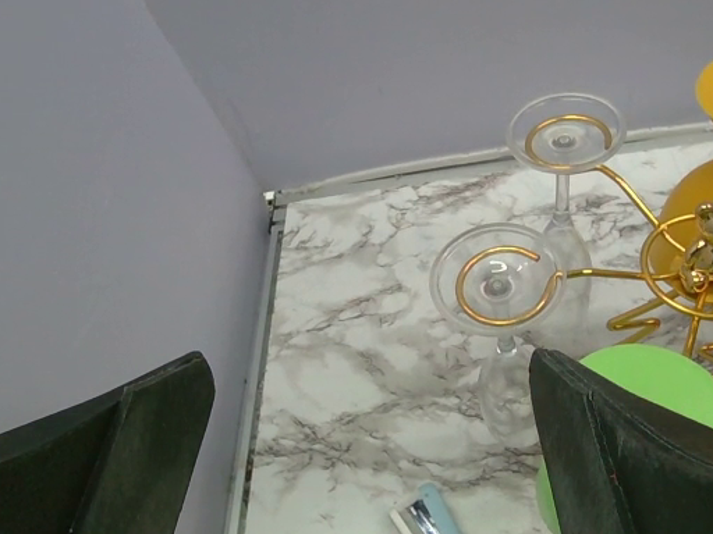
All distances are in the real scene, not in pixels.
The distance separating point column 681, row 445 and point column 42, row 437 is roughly 9.8 cm.
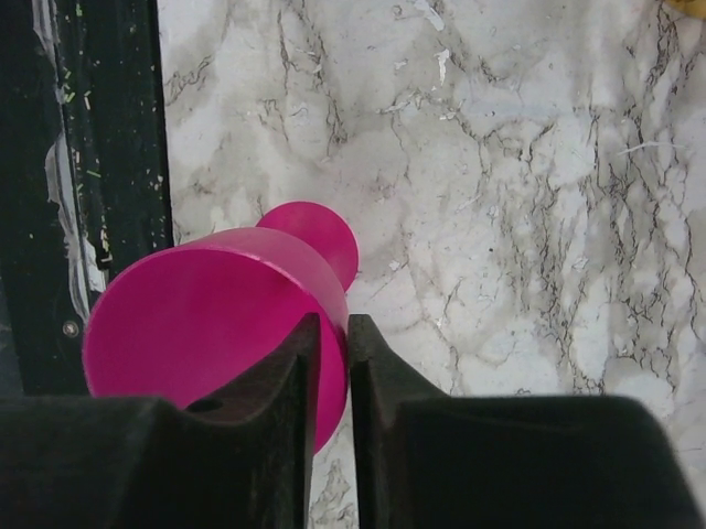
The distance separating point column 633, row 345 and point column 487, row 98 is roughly 19.7 cm.
